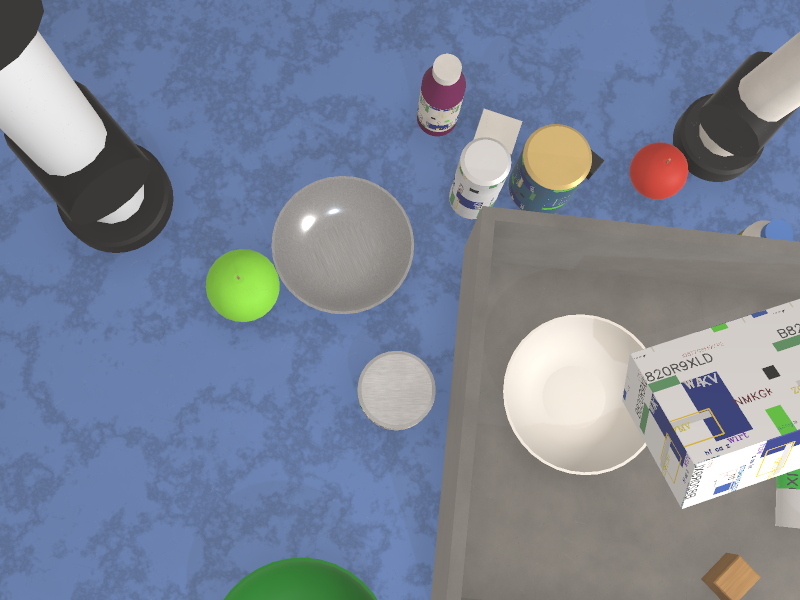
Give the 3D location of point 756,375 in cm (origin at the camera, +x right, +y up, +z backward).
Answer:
(33.3, -7.1, -90.2)

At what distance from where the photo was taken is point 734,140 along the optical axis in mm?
1034

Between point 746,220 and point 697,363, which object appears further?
point 746,220

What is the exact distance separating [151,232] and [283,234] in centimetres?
14.7

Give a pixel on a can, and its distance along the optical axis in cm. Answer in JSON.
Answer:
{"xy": [550, 169], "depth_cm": 102.0}

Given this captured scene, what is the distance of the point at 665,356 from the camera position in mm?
924

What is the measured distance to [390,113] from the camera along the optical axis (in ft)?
3.742

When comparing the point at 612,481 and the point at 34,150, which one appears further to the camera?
the point at 612,481

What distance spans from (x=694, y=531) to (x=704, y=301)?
0.850 feet

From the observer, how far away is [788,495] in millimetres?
1027

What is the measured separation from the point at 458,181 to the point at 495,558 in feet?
1.343

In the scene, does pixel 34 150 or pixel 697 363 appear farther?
pixel 697 363

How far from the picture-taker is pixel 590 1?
117.8 centimetres

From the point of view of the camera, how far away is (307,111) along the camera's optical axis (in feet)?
3.730

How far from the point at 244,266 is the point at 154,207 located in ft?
0.442

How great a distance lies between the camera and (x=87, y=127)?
2.800 ft

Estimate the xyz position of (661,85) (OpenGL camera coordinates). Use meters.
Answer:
(0.315, 0.258, -1.161)

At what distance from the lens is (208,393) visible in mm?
1070
